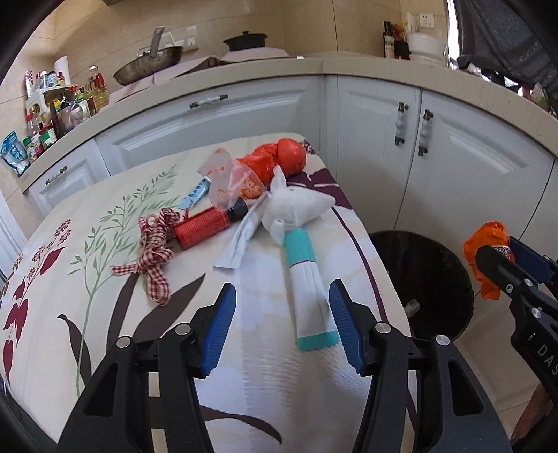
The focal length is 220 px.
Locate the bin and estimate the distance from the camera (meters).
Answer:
(418, 278), 0.411 meters

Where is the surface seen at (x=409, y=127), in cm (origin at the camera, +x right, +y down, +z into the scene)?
(31.5, -26.3, 41.0)

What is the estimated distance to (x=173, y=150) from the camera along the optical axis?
574mm

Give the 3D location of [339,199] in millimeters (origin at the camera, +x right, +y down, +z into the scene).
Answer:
(58, -35, 209)

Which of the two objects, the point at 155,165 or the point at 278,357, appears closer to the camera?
the point at 278,357

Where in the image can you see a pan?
(150,64)

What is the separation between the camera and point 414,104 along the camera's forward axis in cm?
36.3

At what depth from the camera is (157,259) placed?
5.73 inches

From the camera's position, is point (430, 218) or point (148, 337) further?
point (430, 218)

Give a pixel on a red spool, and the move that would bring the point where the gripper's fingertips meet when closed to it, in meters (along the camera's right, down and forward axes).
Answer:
[205,228], offset (-0.064, -0.040, 0.044)

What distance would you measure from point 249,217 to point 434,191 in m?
0.475

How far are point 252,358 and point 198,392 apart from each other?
0.040 meters

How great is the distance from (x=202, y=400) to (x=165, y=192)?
0.263 metres

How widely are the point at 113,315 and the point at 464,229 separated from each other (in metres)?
0.617

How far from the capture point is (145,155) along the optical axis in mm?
543

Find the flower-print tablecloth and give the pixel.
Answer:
(104, 278)

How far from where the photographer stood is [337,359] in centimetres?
10.2

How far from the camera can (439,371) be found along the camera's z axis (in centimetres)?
4.5

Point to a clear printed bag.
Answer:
(230, 181)

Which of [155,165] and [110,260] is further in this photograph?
[155,165]

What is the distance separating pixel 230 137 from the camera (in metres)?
0.630

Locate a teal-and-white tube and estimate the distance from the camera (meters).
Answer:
[307,278], 0.136 meters

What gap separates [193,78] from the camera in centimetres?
44.9
